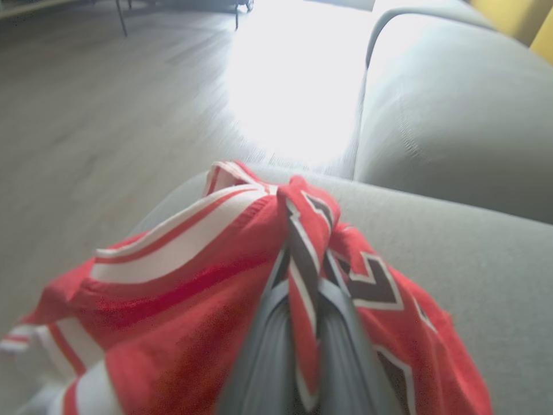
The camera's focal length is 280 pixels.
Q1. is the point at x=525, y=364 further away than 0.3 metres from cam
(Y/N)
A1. N

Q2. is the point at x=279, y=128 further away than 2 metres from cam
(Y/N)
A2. N

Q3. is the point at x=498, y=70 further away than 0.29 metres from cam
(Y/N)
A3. Y

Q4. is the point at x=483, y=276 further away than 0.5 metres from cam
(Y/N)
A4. N

